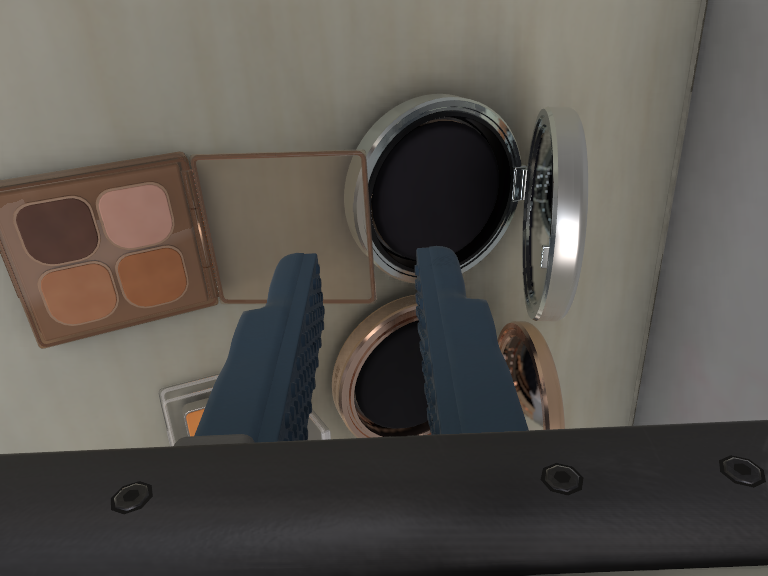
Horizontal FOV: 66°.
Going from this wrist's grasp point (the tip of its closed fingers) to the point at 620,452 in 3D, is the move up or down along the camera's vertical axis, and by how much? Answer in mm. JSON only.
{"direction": "down", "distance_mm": 22}

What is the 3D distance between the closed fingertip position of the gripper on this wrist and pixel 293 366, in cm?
5.4

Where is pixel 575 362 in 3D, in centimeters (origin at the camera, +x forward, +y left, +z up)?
(31.2, -10.0, -3.9)

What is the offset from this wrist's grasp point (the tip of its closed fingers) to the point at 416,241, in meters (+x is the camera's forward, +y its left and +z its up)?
(0.056, -0.016, 0.016)

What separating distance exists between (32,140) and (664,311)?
29.1cm

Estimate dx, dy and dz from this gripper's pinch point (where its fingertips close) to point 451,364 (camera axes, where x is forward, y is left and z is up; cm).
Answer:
(-5.3, -1.7, -1.6)

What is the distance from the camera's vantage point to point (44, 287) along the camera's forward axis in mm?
178

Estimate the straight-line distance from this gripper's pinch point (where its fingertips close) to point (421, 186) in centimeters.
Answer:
6.1

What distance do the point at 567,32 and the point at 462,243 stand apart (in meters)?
0.089

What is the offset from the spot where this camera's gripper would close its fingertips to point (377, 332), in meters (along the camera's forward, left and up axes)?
(0.067, -0.002, -0.019)

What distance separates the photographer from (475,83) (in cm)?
22.0

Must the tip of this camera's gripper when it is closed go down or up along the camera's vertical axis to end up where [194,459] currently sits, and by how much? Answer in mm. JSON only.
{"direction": "down", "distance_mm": 23}

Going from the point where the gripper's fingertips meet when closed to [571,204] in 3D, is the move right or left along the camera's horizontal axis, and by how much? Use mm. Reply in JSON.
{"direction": "right", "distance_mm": 55}

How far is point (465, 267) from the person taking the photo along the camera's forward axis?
23.4 centimetres

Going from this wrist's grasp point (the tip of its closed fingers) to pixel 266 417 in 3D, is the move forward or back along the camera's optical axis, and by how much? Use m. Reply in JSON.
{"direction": "back", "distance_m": 0.062}

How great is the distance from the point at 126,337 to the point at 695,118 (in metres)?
0.254

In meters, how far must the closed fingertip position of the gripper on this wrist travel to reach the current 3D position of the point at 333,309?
0.074

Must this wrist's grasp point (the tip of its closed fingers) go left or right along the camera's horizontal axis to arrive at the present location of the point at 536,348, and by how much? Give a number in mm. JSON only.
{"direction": "right", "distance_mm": 58}

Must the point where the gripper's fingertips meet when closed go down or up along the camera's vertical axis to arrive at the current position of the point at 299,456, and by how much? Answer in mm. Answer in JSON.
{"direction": "down", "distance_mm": 23}

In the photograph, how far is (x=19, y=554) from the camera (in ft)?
0.210
